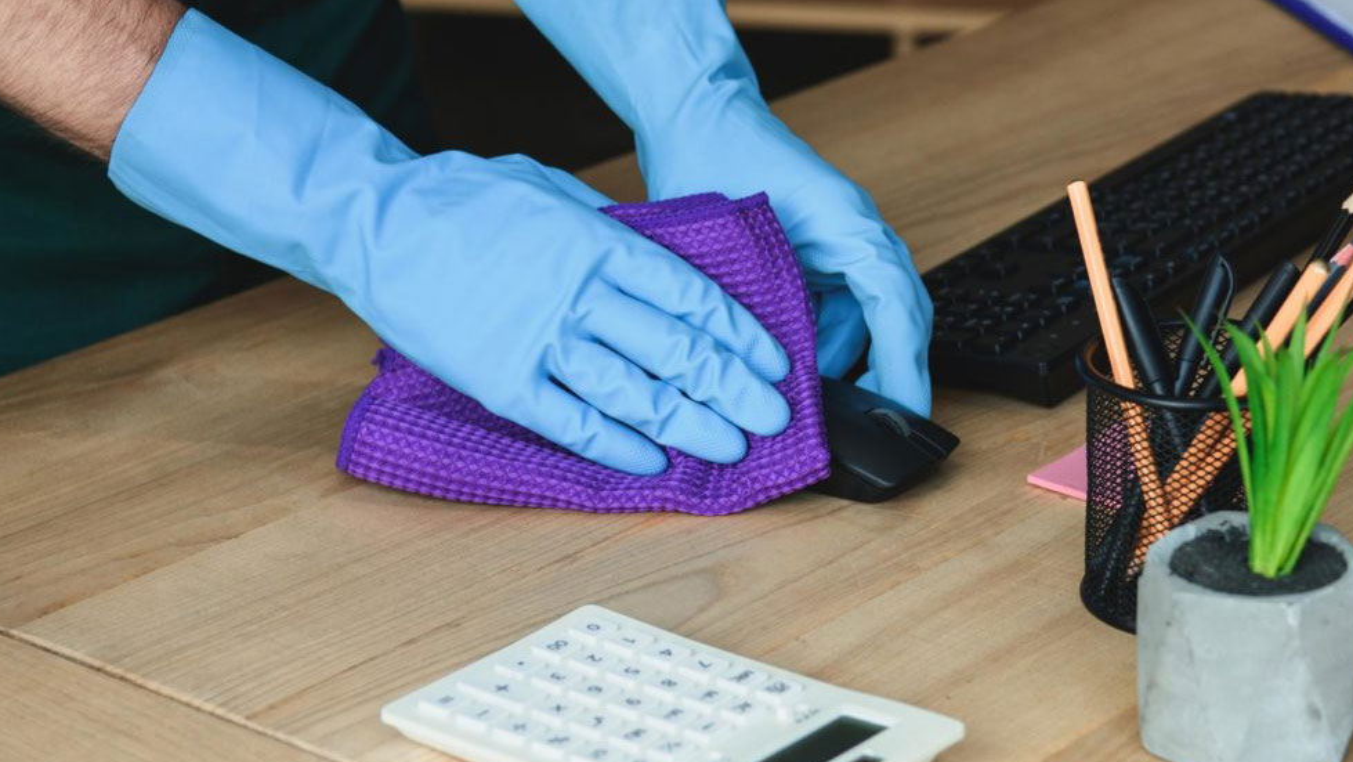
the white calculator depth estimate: 38 inches
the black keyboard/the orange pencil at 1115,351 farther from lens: The black keyboard
